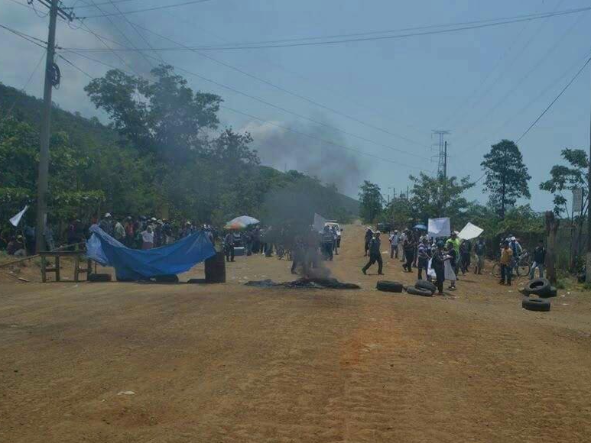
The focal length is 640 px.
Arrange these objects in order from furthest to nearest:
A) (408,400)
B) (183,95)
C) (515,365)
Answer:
(183,95) > (515,365) > (408,400)

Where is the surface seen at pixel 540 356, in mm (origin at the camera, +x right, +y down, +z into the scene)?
(3697, 2040, 9573)

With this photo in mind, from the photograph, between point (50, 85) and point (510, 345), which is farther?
point (50, 85)

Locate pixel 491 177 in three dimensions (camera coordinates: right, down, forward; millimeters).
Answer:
(19056, -4264, 61724)

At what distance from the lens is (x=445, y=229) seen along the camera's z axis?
30564 millimetres

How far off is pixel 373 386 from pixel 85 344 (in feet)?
15.3

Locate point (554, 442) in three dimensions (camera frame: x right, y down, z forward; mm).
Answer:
(2396, 2047, 5845)

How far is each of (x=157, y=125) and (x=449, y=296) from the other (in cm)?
3311

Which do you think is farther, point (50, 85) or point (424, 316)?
point (50, 85)

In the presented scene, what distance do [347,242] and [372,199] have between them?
22645 millimetres

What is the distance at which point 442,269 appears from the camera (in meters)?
19.0

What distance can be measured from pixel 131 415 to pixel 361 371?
306cm

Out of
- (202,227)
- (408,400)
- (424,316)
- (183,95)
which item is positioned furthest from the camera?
(183,95)

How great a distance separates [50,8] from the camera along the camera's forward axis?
24.2 metres

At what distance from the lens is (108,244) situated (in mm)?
20196

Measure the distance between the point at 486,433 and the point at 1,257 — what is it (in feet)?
65.4

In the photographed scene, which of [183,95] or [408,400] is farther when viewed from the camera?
[183,95]

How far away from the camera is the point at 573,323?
13916 millimetres

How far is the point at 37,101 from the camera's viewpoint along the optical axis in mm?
57074

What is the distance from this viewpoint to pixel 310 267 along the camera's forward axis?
69.4ft

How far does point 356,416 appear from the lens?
644cm

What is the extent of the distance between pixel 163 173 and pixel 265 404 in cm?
4308

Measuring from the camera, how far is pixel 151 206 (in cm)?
3882
